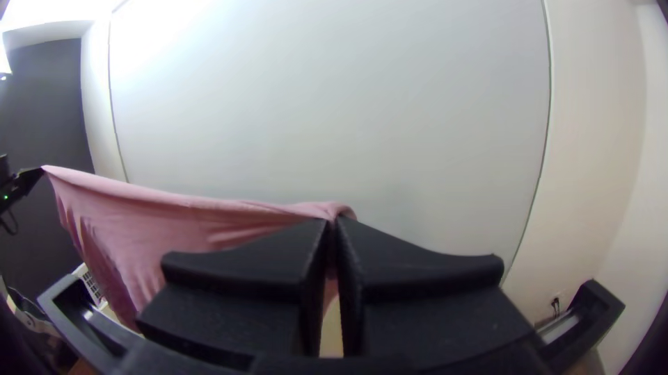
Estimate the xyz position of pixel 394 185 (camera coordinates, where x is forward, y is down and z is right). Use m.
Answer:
(0.439, 0.049, 0.112)

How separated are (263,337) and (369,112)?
0.402m

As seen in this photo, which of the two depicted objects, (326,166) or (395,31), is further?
(326,166)

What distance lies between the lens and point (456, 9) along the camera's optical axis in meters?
0.331

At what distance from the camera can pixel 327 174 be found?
0.451m

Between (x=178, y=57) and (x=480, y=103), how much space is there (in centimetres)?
64.3

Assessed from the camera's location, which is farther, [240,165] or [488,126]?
[240,165]

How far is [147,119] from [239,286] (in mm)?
667

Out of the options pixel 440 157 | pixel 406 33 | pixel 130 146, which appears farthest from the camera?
pixel 130 146

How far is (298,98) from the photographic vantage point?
419mm

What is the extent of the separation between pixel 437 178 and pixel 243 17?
495mm

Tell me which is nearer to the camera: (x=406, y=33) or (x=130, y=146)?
(x=406, y=33)

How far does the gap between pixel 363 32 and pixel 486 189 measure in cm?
38.7

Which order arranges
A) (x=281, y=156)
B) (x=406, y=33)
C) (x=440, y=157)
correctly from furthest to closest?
1. (x=281, y=156)
2. (x=440, y=157)
3. (x=406, y=33)

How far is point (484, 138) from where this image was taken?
0.390 meters

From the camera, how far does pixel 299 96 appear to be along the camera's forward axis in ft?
1.372

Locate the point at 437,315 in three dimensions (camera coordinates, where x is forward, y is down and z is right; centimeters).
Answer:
(3.4, 2.9, 1.9)

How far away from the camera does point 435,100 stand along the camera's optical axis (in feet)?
1.267

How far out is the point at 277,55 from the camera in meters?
0.402

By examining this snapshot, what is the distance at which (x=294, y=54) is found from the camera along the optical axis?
0.398 m

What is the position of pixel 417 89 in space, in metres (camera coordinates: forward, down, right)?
(0.385, -0.122, 0.144)

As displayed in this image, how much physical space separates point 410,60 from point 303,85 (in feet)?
0.642

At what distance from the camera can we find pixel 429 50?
1.190ft
